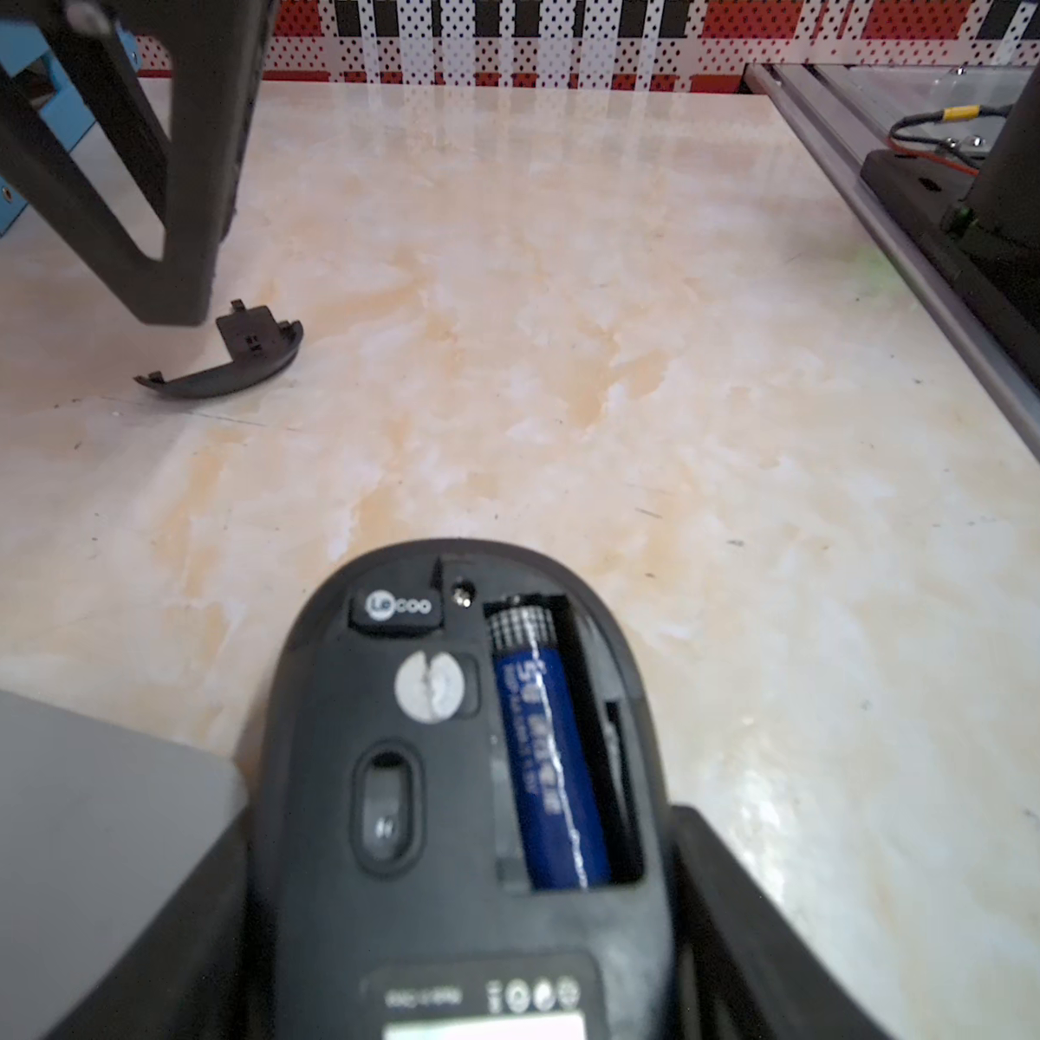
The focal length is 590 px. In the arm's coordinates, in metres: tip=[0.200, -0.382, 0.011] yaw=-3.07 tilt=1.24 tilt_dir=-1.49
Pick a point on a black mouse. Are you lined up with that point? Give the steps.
Black mouse: at (387, 917)
Going straight down, the gripper lands at: (464, 844)
Gap right in the image: about -0.008 m
Gap up in the image: about -0.013 m
Image right, in the arm's axes = (cos(yaw), sin(yaw)) = (cos(-3.07), sin(-3.07)) = (-0.997, -0.072)
Image up, in the arm's axes = (-sin(yaw), cos(yaw)) = (0.072, -0.997)
Move = gap right * image right + gap up * image up = -0.008 * (-0.997, -0.072) + (-0.013) * (0.072, -0.997) = (0.007, 0.014) m
Target = tip + move = (0.200, -0.382) + (0.007, 0.014) = (0.207, -0.368) m
Distance to move = sqrt(0.007^2 + 0.014^2) = 0.016 m
Lined up (within 0.02 m)? 0.016 < 0.02, so yes
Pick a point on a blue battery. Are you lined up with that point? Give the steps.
Blue battery: at (549, 764)
Going straight down, the gripper lands at: (464, 844)
Gap right in the image: about 0.012 m
Gap up in the image: about 0.003 m
Image right, in the arm's axes = (cos(yaw), sin(yaw)) = (cos(-3.07), sin(-3.07)) = (-0.997, -0.072)
Image up, in the arm's axes = (-sin(yaw), cos(yaw)) = (0.072, -0.997)
Move = gap right * image right + gap up * image up = 0.012 * (-0.997, -0.072) + 0.003 * (0.072, -0.997) = (-0.012, -0.004) m
Target = tip + move = (0.200, -0.382) + (-0.012, -0.004) = (0.188, -0.386) m
Distance to move = sqrt((-0.012)^2 + (-0.004)^2) = 0.013 m
Lined up (within 0.02 m)? 0.013 < 0.02, so yes
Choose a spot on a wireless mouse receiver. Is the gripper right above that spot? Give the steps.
Wireless mouse receiver: at (401, 607)
Going straight down, the gripper lands at: (464, 844)
Gap right in the image: about -0.008 m
Gap up in the image: about 0.024 m
Image right, in the arm's axes = (cos(yaw), sin(yaw)) = (cos(-3.07), sin(-3.07)) = (-0.997, -0.072)
Image up, in the arm's axes = (-sin(yaw), cos(yaw)) = (0.072, -0.997)
Move = gap right * image right + gap up * image up = -0.008 * (-0.997, -0.072) + 0.024 * (0.072, -0.997) = (0.010, -0.023) m
Target = tip + move = (0.200, -0.382) + (0.010, -0.023) = (0.210, -0.405) m
Distance to move = sqrt(0.010^2 + (-0.023)^2) = 0.025 m
Lined up (within 0.02 m)? 0.025 >= 0.02, so no
